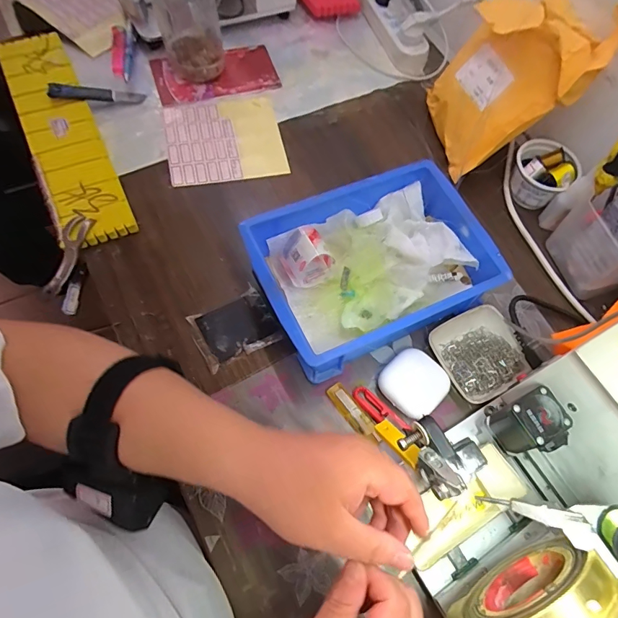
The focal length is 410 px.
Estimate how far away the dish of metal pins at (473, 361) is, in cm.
46.0
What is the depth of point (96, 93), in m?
0.55
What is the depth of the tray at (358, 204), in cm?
45.7
